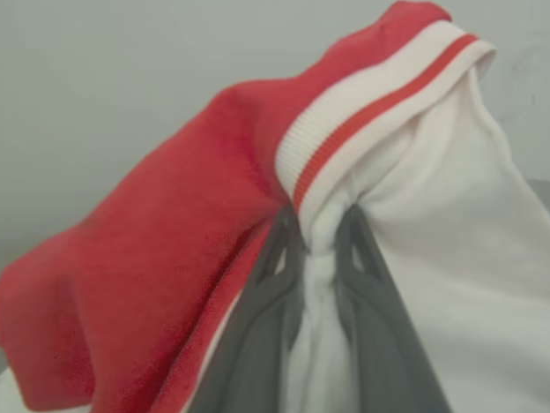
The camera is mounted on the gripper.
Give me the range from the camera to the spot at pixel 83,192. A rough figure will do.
525 millimeters.
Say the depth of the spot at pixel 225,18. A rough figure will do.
468 millimeters.
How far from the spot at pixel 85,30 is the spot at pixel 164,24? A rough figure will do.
74 millimeters.
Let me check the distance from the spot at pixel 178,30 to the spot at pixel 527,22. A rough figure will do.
497 millimeters.
